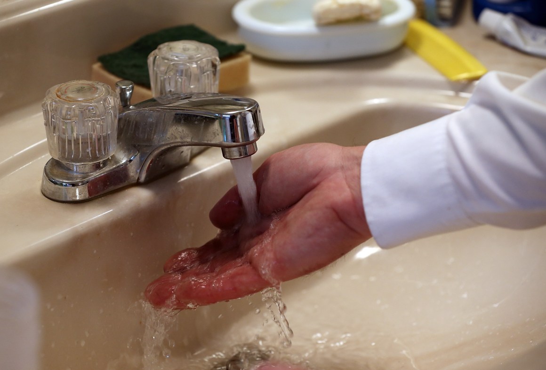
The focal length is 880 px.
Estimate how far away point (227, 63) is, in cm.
80.9
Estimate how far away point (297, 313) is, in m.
0.771
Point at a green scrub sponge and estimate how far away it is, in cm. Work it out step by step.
Position in the image: (148, 43)
Endpoints: (102, 65), (243, 45)
Apparent size = sqrt((243 - 102)^2 + (65 - 45)^2) = 142 px
True size ≈ 13.2 cm
Depth = focal length * true size / apparent size = 880 * 13.2 / 142 = 81.8 cm
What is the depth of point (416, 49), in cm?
94.7
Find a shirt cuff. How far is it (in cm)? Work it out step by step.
Position in the image: (410, 185)
Endpoints: (407, 241), (413, 127)
Apparent size = sqrt((413 - 407)^2 + (241 - 127)^2) = 114 px
True size ≈ 8.0 cm
Depth = focal length * true size / apparent size = 880 * 8.0 / 114 = 61.8 cm
